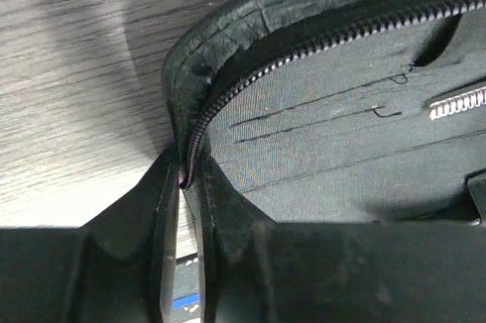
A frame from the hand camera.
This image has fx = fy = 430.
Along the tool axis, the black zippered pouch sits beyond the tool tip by 1.4cm.
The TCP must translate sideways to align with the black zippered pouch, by 6.9cm right.
